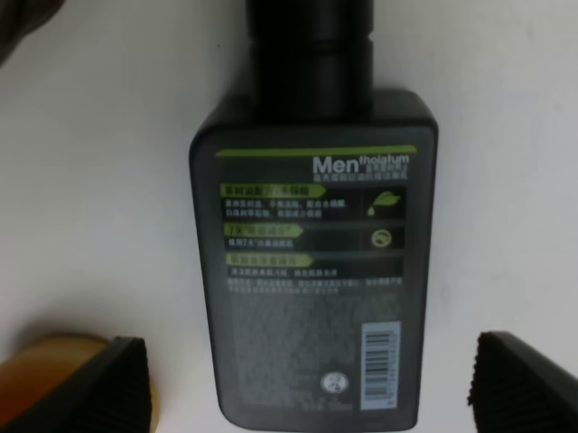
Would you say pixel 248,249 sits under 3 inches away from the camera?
No.
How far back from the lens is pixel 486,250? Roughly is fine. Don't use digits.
Eight inches.
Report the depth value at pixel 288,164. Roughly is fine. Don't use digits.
Six inches.
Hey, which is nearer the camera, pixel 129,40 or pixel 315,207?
Pixel 315,207.
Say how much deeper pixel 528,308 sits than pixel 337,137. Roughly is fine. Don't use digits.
Three inches.
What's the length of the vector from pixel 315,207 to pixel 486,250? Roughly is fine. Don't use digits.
Three inches.
